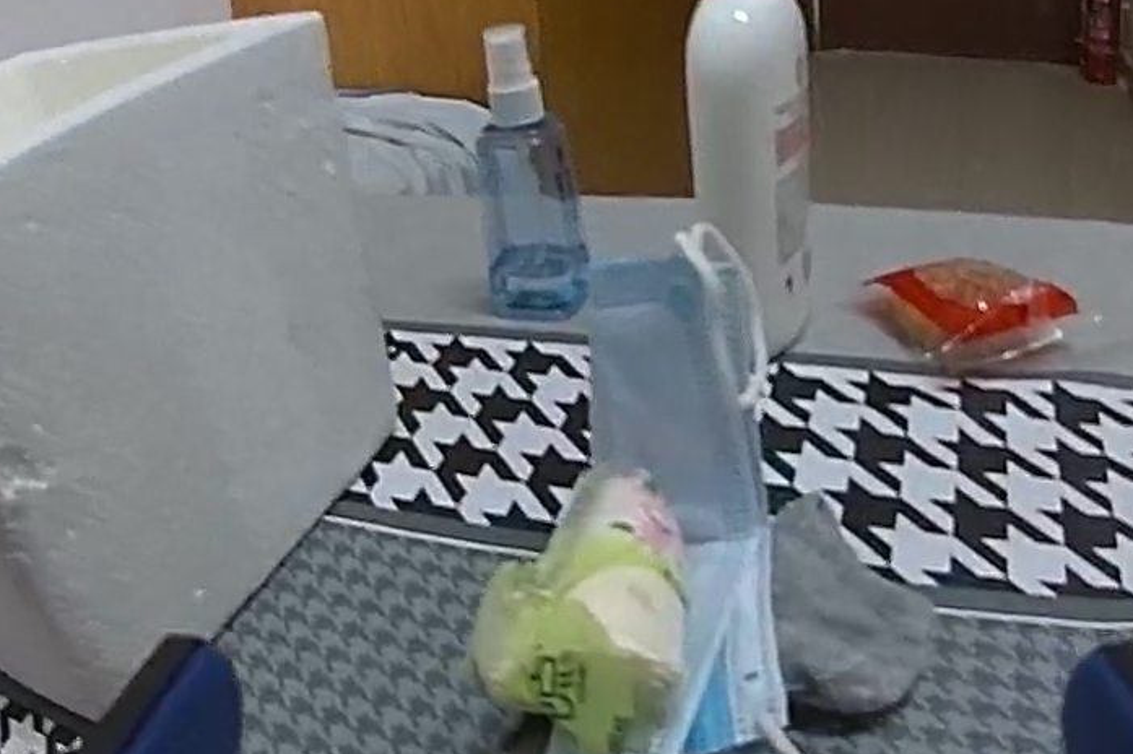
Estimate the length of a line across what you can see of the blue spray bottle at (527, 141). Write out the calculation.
Real span ≈ 12.9 cm
Opposite edges: (517, 25), (542, 317)
Span in pixels = √((542 − 517)² + (317 − 25)²) = 293 px
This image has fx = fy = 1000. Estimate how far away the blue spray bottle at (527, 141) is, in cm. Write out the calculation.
Depth = focal length × real span ÷ span in pixels = 1000 × 12.9 ÷ 293 = 44.0 cm
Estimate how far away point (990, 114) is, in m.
2.98
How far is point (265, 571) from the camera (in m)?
0.30
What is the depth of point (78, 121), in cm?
21.2
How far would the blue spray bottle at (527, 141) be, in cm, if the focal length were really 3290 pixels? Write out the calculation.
Depth = focal length × real span ÷ span in pixels = 3290 × 12.9 ÷ 293 = 144.8 cm
